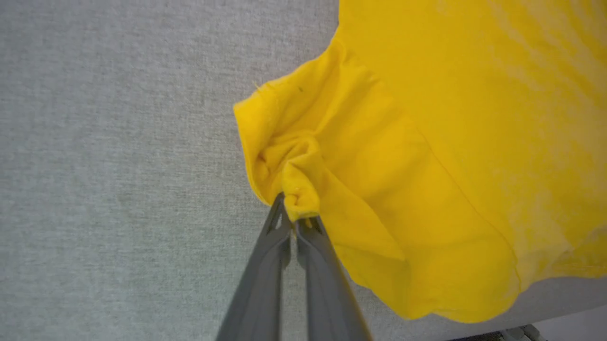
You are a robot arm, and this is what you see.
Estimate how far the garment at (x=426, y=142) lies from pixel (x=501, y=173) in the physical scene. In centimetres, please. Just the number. 5.8
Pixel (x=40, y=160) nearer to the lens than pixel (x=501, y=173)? Yes
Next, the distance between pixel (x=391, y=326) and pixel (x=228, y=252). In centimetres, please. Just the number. 10.9
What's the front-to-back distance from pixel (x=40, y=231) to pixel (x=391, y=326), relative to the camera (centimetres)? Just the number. 4.1
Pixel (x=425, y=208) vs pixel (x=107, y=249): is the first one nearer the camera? No
